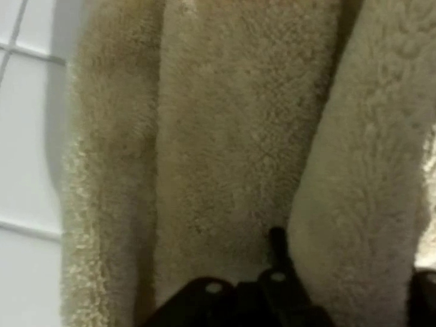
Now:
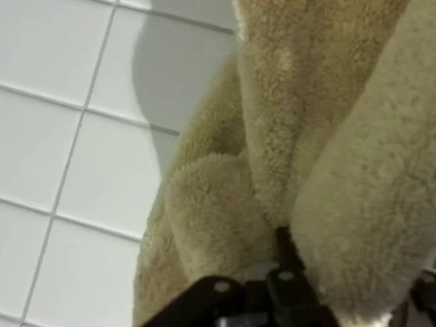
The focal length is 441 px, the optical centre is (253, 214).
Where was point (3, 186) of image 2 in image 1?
out of view
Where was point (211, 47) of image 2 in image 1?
hidden
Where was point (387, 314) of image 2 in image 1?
moved
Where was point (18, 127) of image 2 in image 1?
out of view
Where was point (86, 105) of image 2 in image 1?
out of view
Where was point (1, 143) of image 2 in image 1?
out of view
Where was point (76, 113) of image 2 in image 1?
out of view
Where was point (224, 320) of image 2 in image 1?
on the gripper
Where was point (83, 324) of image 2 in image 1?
out of view
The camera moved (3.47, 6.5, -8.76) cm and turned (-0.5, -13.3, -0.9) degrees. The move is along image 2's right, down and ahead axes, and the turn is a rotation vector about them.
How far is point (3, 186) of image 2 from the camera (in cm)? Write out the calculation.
Same point in image 1: out of view, so can't triangulate
Depth by eye ≈ 29.3 cm
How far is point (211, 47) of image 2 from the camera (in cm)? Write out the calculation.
Same point in image 1: hidden, so can't triangulate
Depth by eye ≈ 28.3 cm
